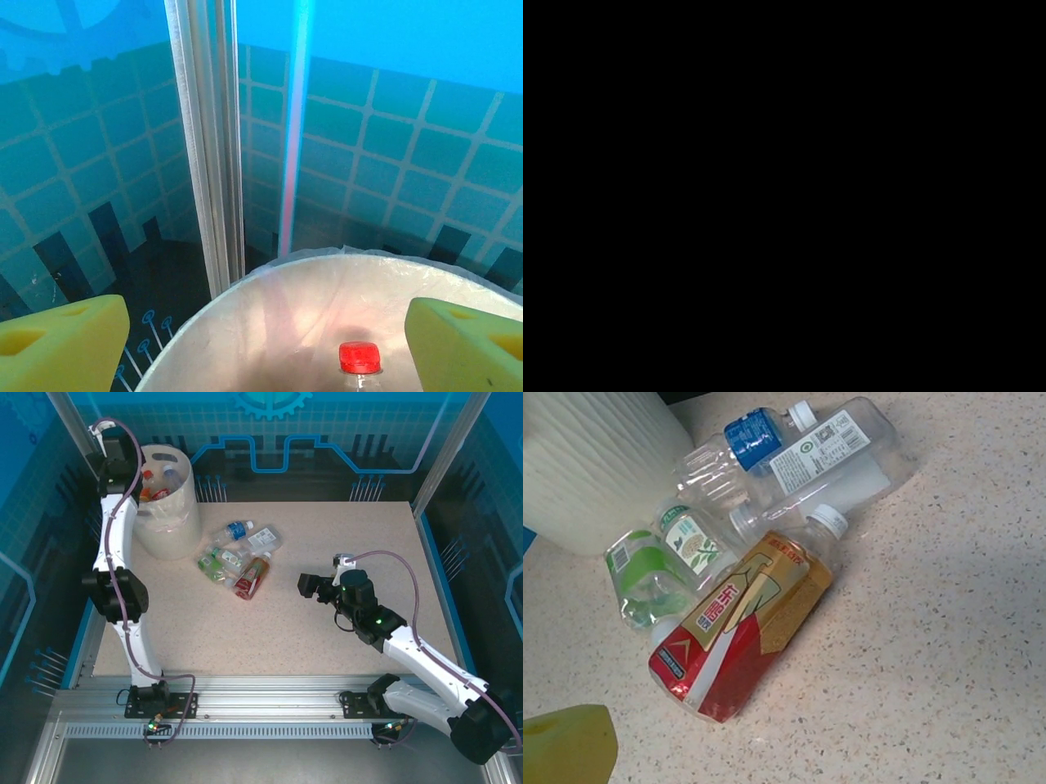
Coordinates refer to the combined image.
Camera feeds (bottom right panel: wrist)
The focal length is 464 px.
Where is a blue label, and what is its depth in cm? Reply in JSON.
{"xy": [750, 445], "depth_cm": 45.6}
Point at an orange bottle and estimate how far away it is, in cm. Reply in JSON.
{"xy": [739, 623], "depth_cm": 32.1}
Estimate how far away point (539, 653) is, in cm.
50.8
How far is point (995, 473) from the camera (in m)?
0.373
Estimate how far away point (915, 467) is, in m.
0.415
